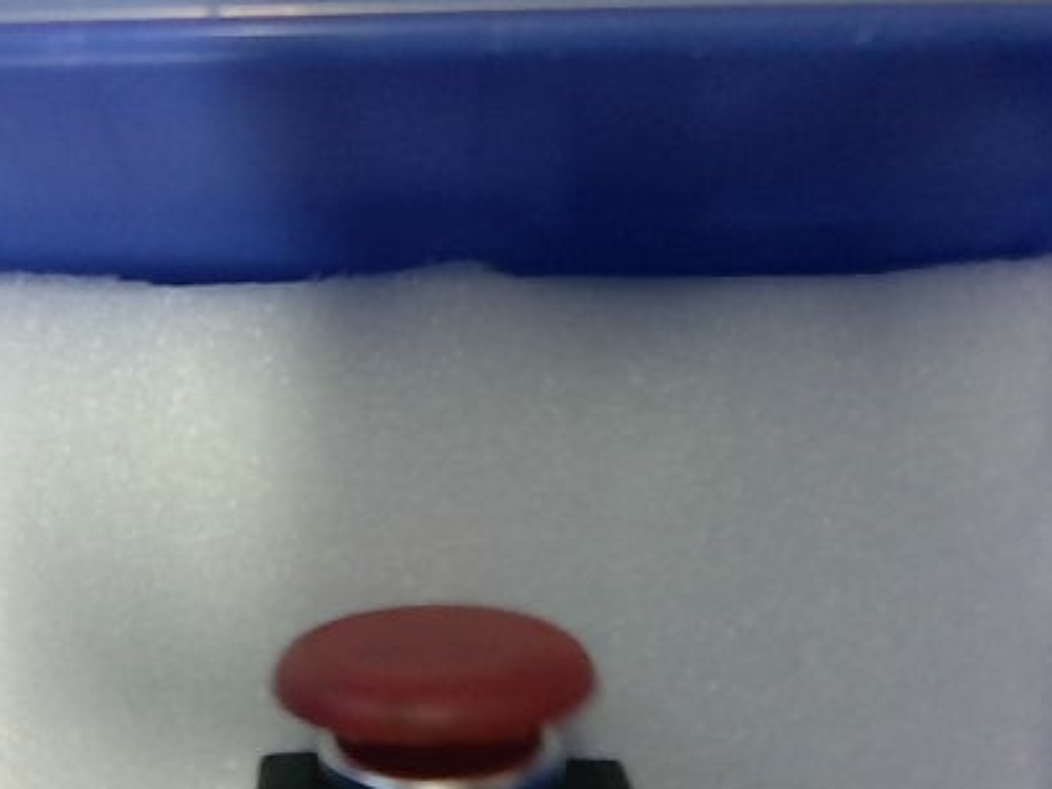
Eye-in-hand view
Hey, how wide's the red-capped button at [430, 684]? ~37 mm.
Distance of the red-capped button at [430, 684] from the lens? ~137 mm.
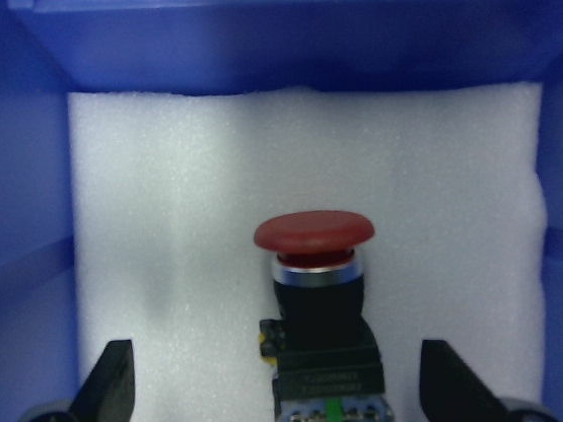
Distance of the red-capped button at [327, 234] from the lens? ~140 mm.
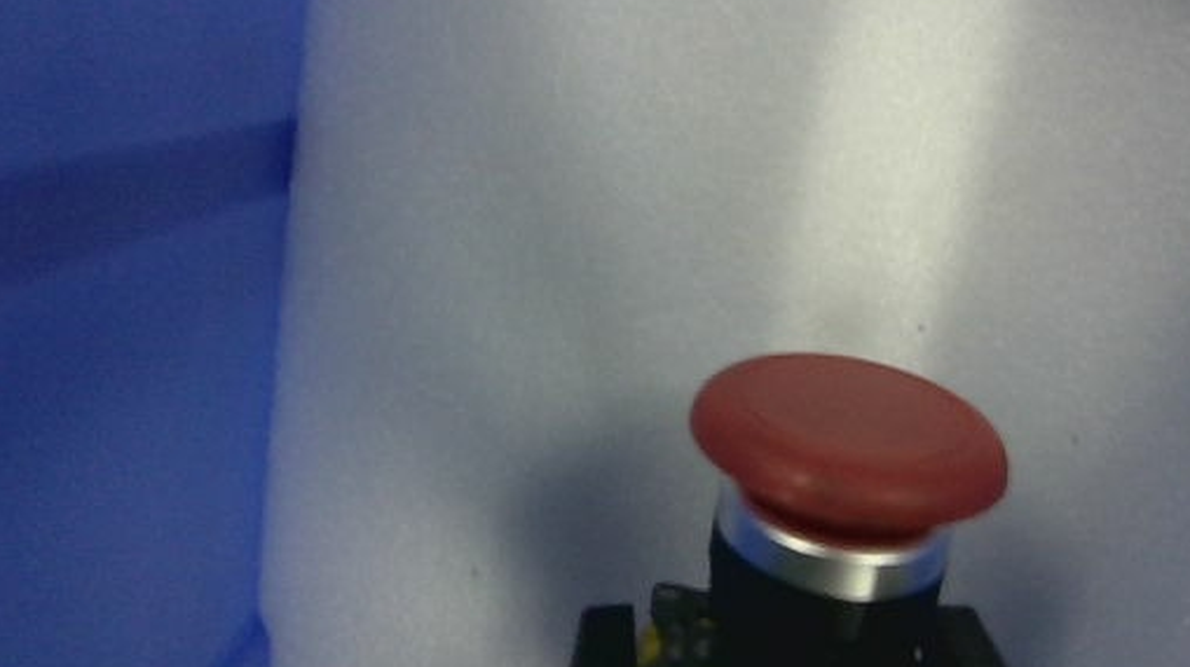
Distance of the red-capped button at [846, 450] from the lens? ~132 mm.
